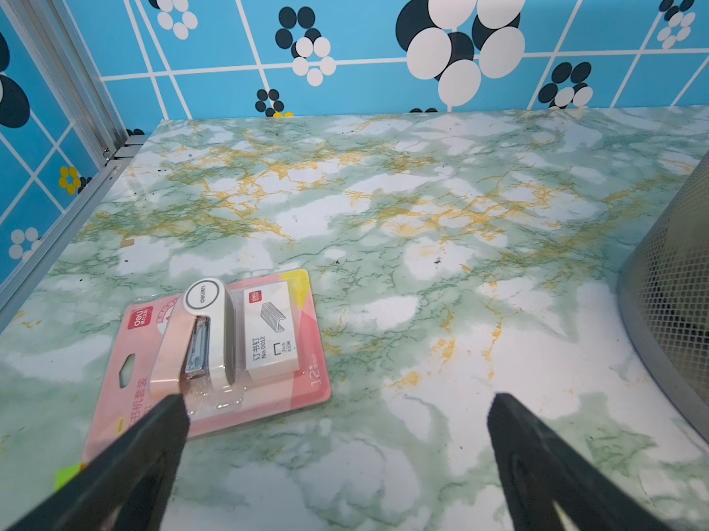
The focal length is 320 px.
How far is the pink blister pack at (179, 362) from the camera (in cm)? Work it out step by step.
True span ≈ 13.7 cm
Opposite edges: (103, 381), (318, 328)
Span in pixels = √((318 - 103)² + (381 - 328)²) = 221 px
Distance from the camera = focal length × true span / span in pixels = 320 × 13.7 / 221 = 19.8 cm
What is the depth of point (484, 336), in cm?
21.6
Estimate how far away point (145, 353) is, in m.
0.206
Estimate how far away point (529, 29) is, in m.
0.388
